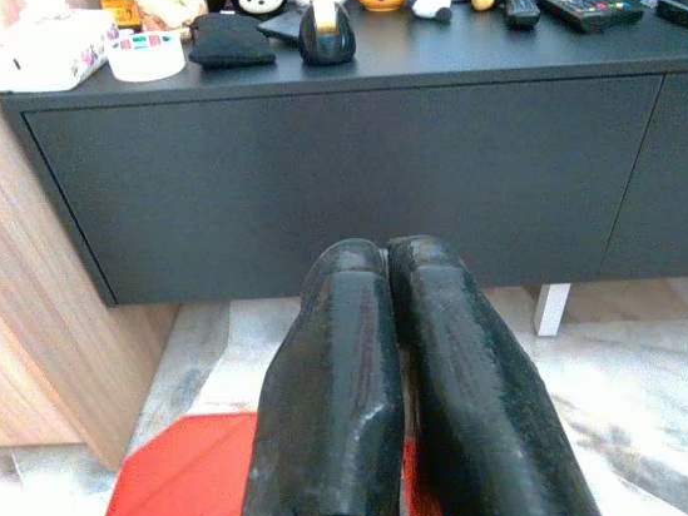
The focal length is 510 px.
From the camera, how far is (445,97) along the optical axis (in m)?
0.613

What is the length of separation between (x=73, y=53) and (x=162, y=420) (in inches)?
24.05

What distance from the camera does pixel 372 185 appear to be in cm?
68.7

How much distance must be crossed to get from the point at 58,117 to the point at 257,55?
9.96 inches

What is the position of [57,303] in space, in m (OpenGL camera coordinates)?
(-0.396, -0.064, -0.704)

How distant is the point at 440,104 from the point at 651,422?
0.658 metres

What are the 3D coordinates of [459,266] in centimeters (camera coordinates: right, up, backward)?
(1.8, -0.1, -8.0)

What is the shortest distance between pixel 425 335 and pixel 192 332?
1.083 metres

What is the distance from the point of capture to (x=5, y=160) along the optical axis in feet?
2.057

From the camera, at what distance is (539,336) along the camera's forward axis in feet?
3.267

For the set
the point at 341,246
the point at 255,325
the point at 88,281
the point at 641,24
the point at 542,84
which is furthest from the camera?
the point at 255,325

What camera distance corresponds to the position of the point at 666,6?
2.293 feet

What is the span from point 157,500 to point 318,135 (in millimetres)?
451

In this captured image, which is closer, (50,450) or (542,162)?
(542,162)

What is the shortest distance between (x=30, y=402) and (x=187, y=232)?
0.318 metres

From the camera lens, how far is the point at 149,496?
33.9 centimetres

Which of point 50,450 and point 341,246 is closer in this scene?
point 341,246

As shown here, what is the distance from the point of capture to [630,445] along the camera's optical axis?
80.8 centimetres

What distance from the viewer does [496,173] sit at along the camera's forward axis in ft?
2.212

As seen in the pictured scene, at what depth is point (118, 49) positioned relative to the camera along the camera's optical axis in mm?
618

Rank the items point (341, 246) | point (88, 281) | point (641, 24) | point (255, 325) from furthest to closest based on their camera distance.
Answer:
point (255, 325) → point (88, 281) → point (641, 24) → point (341, 246)

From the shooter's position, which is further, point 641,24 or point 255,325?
point 255,325

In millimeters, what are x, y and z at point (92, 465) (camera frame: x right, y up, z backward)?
(-420, -347, -844)
